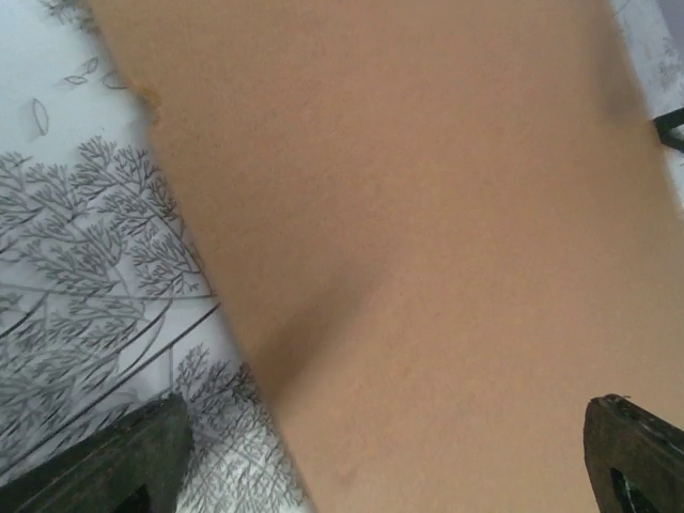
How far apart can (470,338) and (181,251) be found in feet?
0.322

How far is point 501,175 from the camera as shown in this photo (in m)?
0.182

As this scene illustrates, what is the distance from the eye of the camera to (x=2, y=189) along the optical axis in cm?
9.2

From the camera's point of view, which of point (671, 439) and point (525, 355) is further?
point (525, 355)

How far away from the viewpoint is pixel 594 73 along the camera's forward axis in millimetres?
251

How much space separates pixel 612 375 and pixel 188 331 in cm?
19.3

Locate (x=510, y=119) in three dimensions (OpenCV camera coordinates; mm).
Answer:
(72, -59, 193)

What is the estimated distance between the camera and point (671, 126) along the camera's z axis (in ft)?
0.926

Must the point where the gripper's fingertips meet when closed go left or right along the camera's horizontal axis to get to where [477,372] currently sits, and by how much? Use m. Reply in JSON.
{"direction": "right", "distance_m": 0.038}

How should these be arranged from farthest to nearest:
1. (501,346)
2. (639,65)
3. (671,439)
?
1. (639,65)
2. (501,346)
3. (671,439)

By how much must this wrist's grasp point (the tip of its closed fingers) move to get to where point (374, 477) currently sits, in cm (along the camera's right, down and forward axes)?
(0.1, 2.6, 3.1)

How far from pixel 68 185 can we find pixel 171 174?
0.068 ft

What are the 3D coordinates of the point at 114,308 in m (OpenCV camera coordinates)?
(-0.047, 0.011, 0.099)

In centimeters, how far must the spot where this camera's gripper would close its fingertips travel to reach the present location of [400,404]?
4.2

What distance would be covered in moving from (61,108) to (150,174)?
0.069 feet

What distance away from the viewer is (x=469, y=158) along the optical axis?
0.564 ft

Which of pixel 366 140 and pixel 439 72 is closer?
pixel 366 140

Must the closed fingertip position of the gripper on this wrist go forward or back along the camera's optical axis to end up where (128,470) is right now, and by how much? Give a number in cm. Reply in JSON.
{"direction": "back", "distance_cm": 1.7}

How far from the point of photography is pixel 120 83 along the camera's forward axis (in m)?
0.108

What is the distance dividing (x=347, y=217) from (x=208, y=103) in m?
0.048

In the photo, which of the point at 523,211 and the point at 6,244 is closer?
the point at 6,244

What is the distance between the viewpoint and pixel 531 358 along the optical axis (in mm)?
173

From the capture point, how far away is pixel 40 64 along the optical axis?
100 millimetres

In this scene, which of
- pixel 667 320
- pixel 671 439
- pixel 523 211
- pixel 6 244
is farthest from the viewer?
pixel 667 320

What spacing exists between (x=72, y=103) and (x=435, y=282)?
10.9 cm

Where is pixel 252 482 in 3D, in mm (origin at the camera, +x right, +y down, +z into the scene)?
(-20, 52, 108)

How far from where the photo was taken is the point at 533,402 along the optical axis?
0.557 feet
